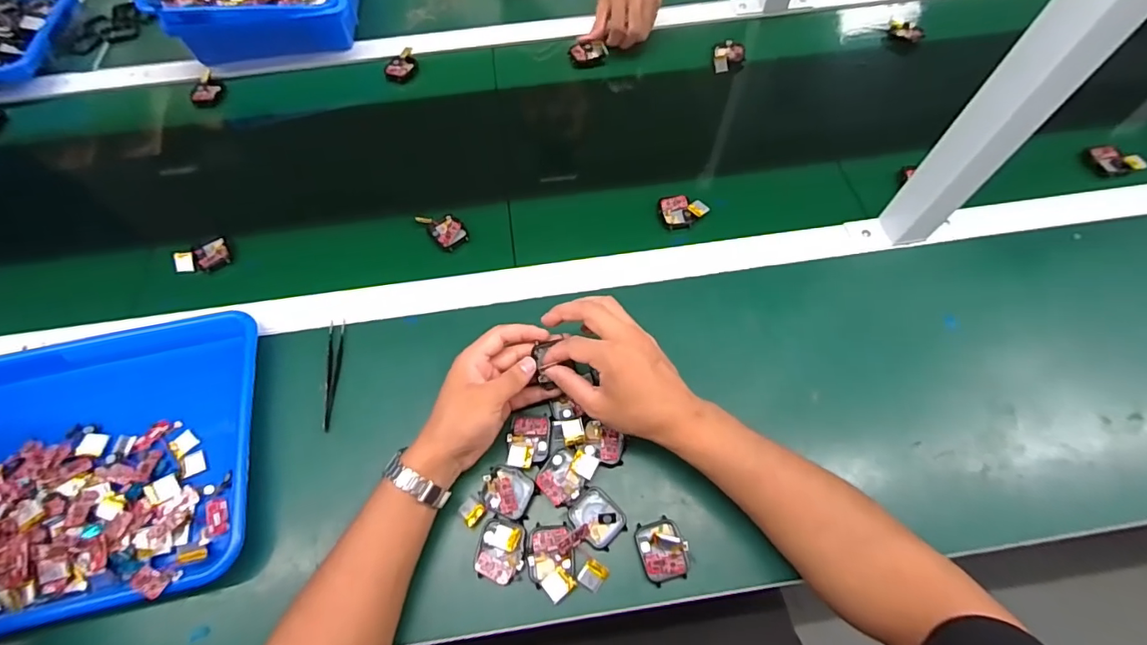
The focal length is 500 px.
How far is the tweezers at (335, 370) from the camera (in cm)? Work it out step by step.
Edges: (337, 325), (329, 431)
Real size across the line of sight ≈ 10.6 cm
Apparent size = sqrt((337 - 329)^2 + (431 - 325)^2) = 106 px
Distance = focal length * real size / apparent size = 500 * 10.6 / 106 = 50.0 cm
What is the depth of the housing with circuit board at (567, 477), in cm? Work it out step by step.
Edges: (584, 449), (548, 499)
Real size across the line of sight ≈ 5.4 cm
Apparent size = sqrt((584 - 548)^2 + (499 - 449)^2) = 62 px
Distance = focal length * real size / apparent size = 500 * 5.4 / 62 = 43.5 cm
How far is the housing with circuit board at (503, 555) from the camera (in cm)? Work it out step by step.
Edges: (499, 518), (500, 585)
Real size across the line of sight ≈ 5.6 cm
Apparent size = sqrt((500 - 499)^2 + (585 - 518)^2) = 67 px
Distance = focal length * real size / apparent size = 500 * 5.6 / 67 = 41.8 cm
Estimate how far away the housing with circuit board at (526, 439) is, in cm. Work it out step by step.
Edges: (526, 415), (526, 469)
Real size across the line of sight ≈ 4.9 cm
Apparent size = 469 - 415 = 54 px
Distance = focal length * real size / apparent size = 500 * 4.9 / 54 = 45.4 cm
